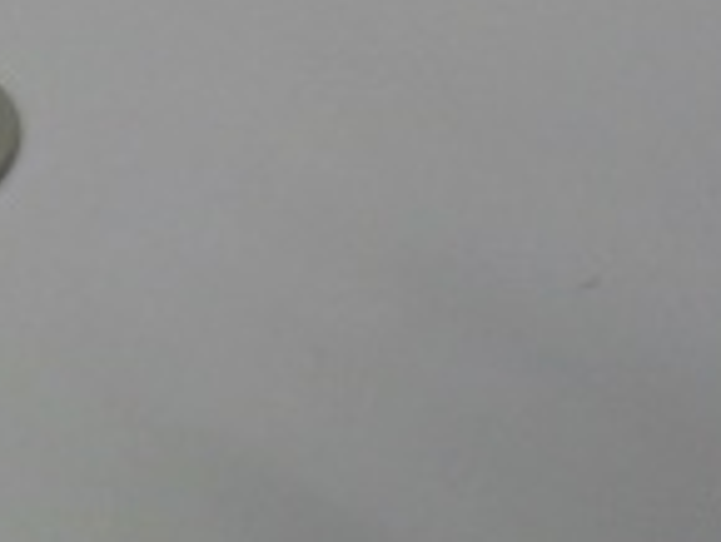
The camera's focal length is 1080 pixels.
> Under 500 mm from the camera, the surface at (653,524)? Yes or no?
yes
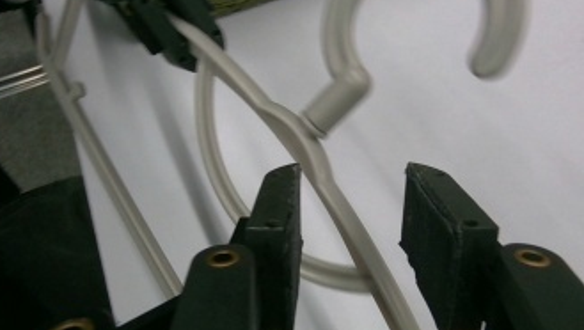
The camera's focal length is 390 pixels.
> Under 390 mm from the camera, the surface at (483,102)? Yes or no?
yes
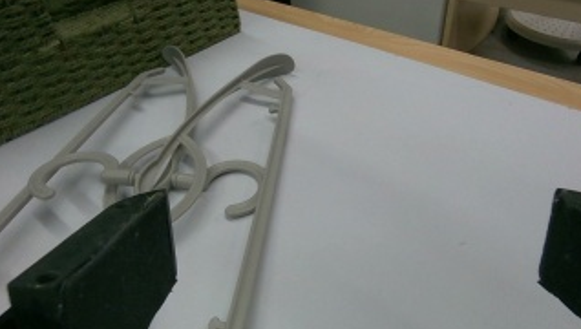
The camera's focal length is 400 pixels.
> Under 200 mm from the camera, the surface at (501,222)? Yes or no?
no
